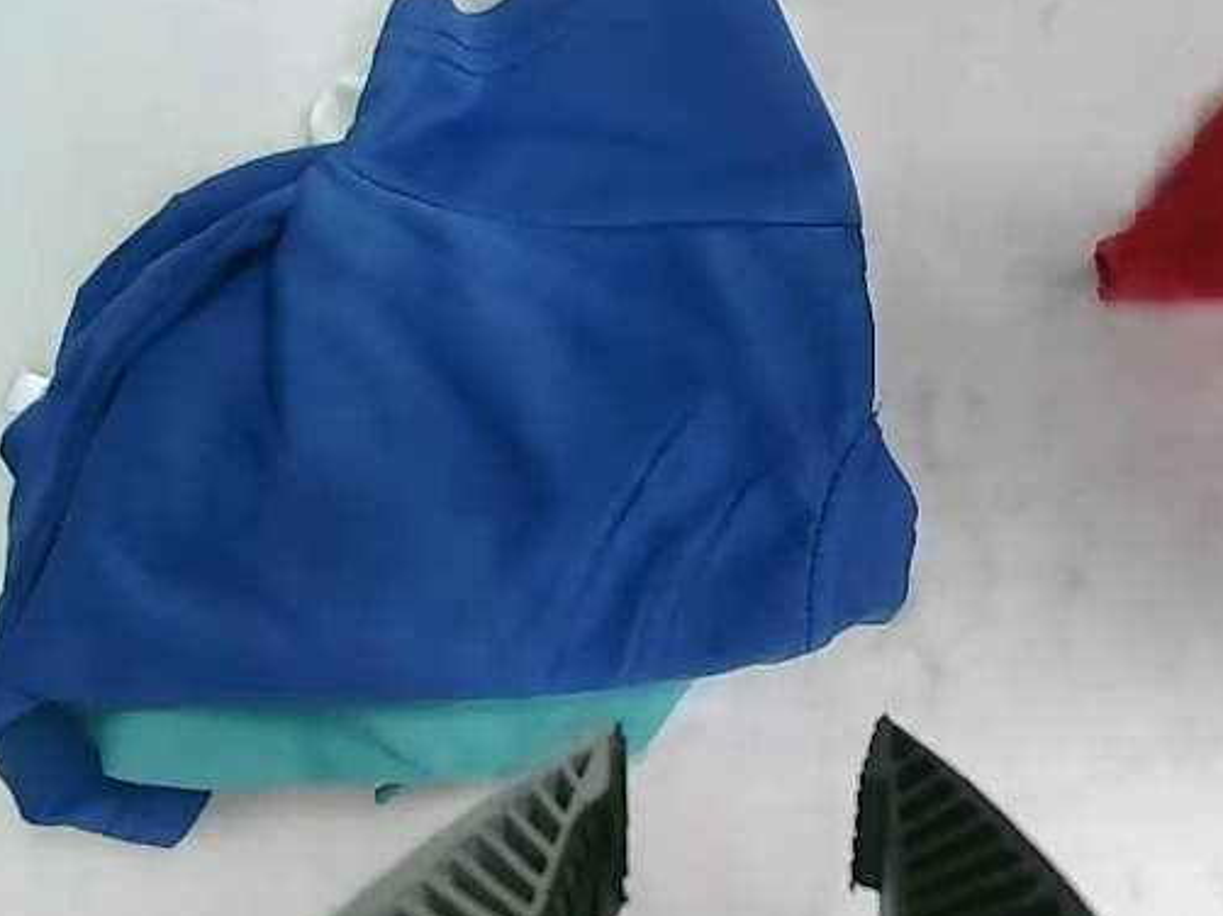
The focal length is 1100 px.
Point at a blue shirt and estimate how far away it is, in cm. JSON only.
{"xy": [468, 391], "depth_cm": 26.1}
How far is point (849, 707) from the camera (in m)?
0.289
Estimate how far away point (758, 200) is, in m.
0.263
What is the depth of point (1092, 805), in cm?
27.6
